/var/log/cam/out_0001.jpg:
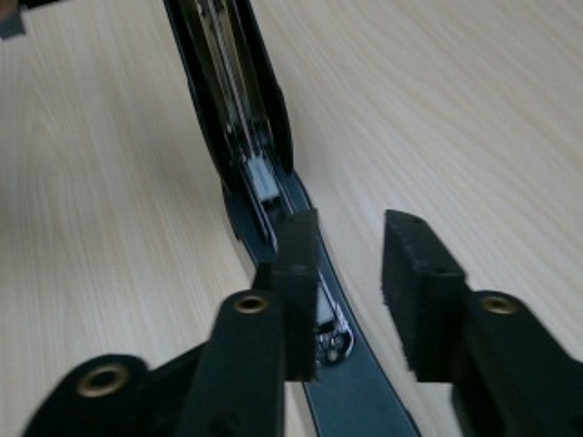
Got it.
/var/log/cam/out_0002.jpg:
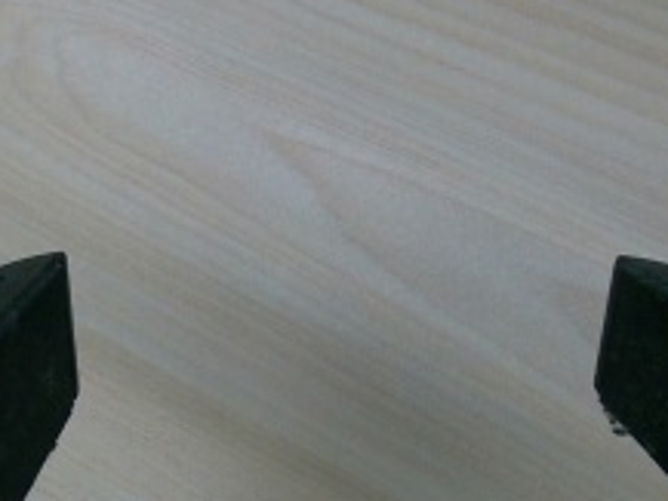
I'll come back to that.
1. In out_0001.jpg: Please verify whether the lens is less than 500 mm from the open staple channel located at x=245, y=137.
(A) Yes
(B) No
A
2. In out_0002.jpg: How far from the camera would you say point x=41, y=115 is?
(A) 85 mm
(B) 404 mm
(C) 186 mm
C
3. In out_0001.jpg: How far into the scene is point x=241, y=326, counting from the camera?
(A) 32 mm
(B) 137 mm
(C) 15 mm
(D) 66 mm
D
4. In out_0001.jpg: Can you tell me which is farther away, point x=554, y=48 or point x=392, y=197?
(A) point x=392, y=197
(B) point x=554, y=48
B
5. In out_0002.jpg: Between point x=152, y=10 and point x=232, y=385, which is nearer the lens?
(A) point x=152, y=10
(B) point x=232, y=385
B
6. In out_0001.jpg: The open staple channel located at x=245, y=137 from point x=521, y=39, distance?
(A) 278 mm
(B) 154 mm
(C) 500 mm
A
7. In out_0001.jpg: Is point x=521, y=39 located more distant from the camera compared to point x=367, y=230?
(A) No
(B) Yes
B
